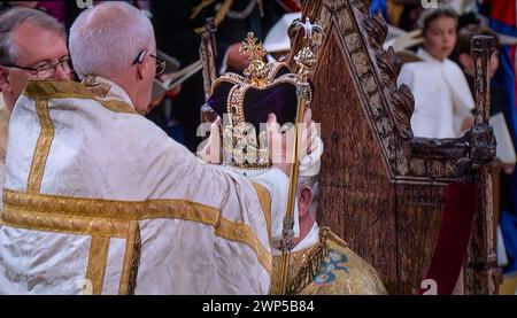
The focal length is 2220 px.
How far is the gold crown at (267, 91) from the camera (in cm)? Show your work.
Edge pixels: (251, 32), (251, 168)
Real span ≈ 34.6 cm
Span in pixels = 168 − 32 = 136 px
Depth = focal length × real span ÷ span in pixels = 2220 × 34.6 ÷ 136 = 564.8 cm
